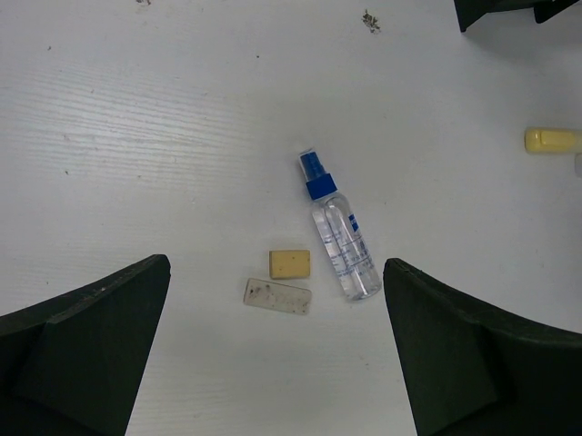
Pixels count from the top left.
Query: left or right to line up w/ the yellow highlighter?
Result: right
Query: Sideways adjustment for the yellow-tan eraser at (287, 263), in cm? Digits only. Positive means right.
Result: 0.6
